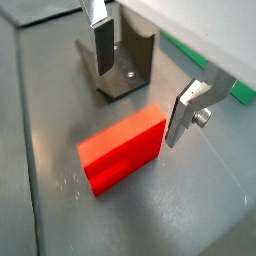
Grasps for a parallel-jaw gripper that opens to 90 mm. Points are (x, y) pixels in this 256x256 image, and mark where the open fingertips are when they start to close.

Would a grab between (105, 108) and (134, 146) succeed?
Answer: No

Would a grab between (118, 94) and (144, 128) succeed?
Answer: No

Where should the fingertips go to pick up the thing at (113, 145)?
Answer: [[112, 124], [137, 183]]

